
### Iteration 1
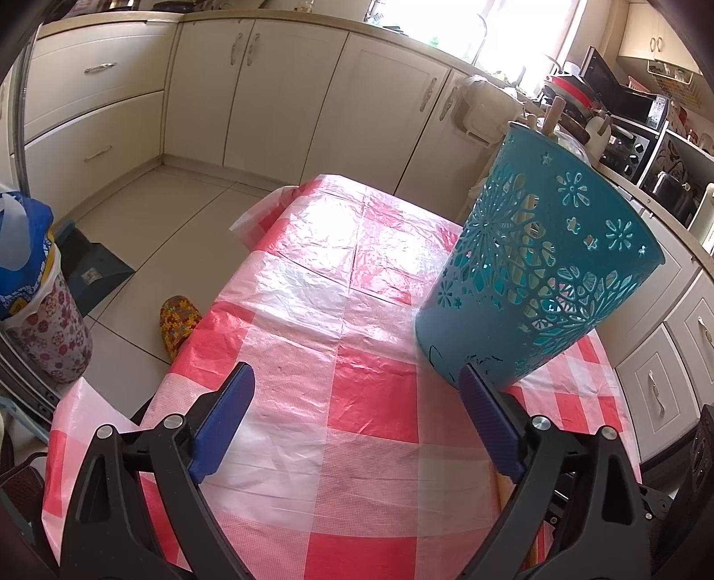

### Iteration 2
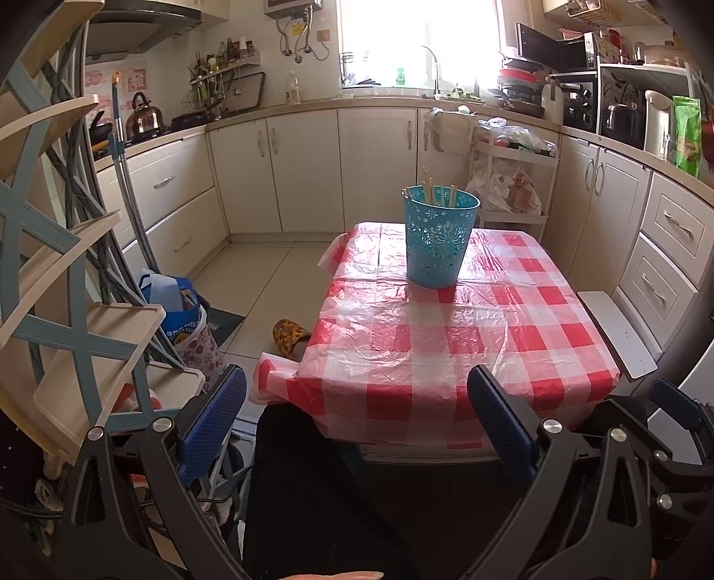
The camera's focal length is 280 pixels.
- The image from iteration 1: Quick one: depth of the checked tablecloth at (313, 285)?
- 199 mm.
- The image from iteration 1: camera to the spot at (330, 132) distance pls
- 896 mm.
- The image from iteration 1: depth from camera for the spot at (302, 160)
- 988 mm.
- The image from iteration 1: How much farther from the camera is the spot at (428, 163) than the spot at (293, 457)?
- 813 mm.
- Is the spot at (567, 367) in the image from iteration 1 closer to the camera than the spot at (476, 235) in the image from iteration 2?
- Yep.
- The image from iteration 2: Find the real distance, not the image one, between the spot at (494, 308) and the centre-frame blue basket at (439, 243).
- 152 mm.
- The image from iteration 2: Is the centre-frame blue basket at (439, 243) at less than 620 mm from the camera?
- Yep.
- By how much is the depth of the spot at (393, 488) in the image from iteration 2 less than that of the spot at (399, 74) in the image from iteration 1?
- 167 mm.
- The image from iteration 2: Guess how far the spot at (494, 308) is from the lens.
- 434 mm.
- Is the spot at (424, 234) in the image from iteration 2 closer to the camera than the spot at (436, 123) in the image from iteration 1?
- Yep.
